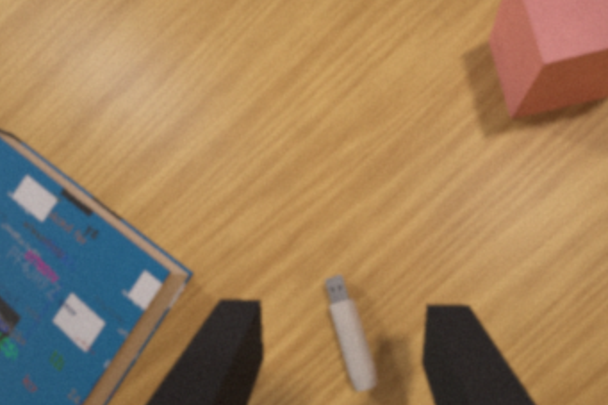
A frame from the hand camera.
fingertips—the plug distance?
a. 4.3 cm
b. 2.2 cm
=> a.
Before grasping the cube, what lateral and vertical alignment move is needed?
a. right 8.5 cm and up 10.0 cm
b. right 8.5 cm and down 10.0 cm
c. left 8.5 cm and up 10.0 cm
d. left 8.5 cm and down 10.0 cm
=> a.
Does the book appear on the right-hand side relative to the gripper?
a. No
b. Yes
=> a.
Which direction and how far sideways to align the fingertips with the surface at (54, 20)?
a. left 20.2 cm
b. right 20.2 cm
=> a.
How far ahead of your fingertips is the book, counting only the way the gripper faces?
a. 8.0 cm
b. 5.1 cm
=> b.
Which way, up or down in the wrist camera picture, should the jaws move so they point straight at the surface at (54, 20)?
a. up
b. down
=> a.
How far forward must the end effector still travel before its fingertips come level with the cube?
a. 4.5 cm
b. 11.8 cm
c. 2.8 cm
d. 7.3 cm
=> a.
